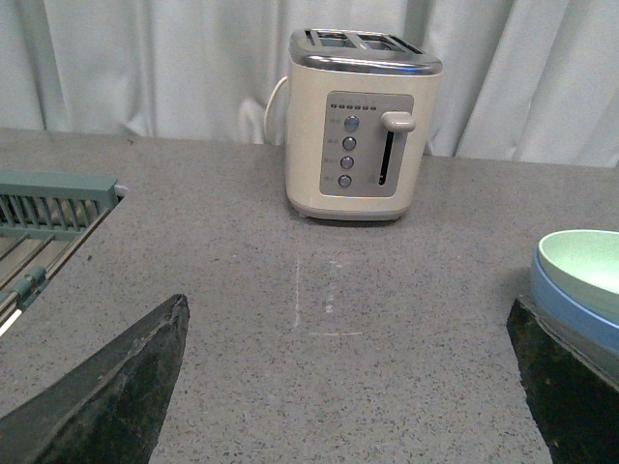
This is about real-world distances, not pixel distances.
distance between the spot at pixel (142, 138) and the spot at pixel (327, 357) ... 56.0 centimetres.
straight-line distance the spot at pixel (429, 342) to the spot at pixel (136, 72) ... 61.4 centimetres.
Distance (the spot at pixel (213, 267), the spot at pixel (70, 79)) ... 47.6 centimetres.
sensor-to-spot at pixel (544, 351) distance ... 8.3 centimetres.
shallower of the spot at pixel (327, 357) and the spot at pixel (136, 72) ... The spot at pixel (327, 357).
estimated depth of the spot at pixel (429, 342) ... 32.4 centimetres.
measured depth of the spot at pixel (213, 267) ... 39.0 centimetres.
